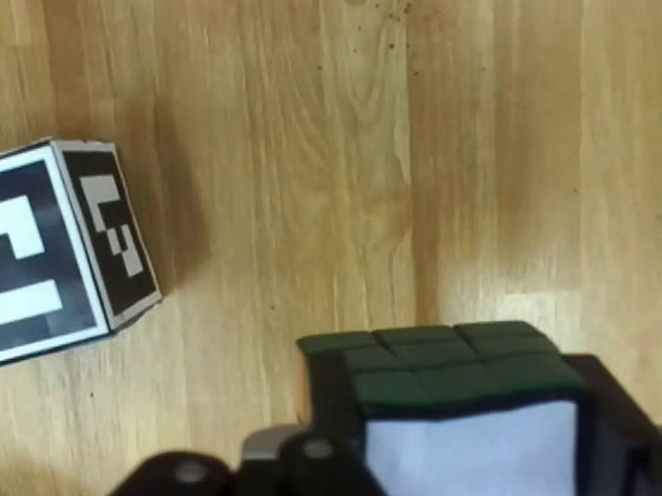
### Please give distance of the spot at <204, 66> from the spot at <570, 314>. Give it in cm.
14.4 cm

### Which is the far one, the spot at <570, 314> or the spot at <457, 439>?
the spot at <570, 314>

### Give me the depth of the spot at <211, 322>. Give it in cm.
28.6 cm

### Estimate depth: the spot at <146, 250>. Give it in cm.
28.4 cm

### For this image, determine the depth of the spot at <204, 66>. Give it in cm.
27.5 cm

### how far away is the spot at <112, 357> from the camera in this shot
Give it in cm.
28.9 cm

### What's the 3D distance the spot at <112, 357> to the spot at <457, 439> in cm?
17.2 cm

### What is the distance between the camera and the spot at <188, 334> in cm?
28.7 cm

